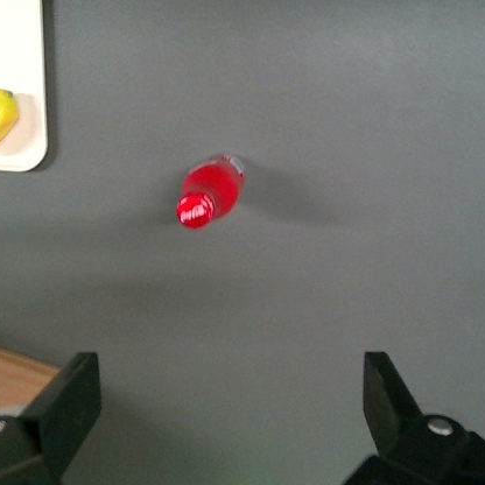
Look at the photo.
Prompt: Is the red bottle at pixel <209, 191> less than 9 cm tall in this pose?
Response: no

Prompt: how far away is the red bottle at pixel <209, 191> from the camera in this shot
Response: Close to 35.7 cm.

